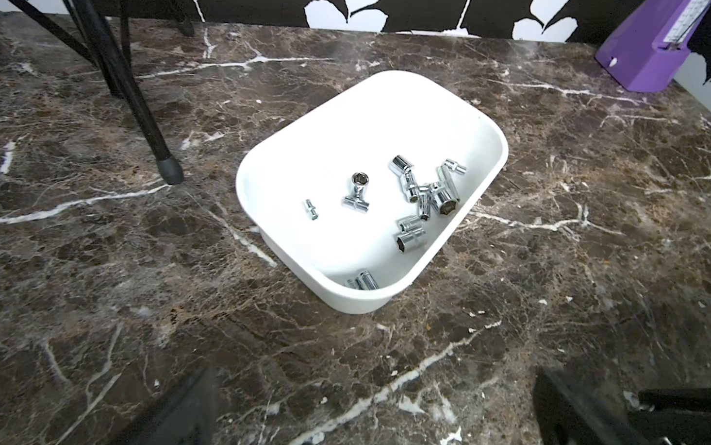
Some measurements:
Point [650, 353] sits 11.1 in from the camera.
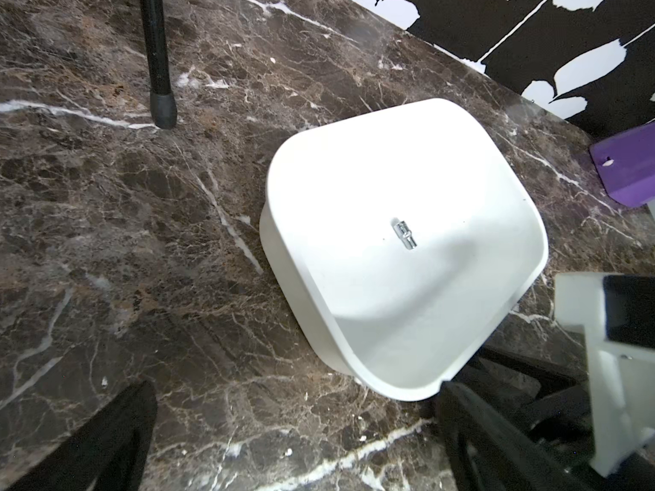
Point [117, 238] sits 6.8 in from the camera.
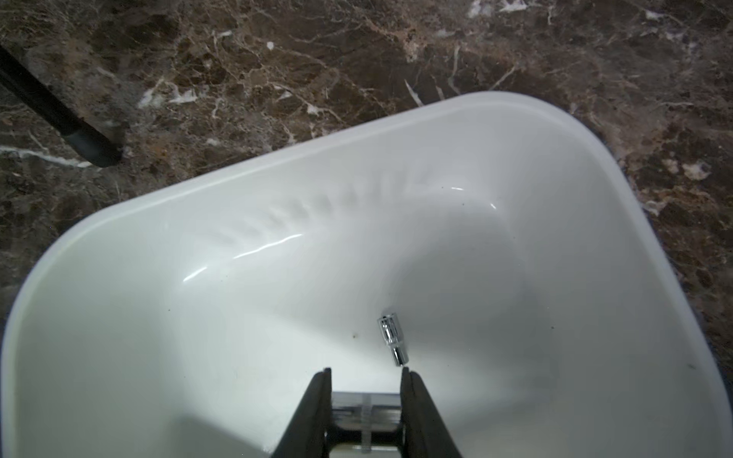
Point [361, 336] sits 6.0 in from the camera.
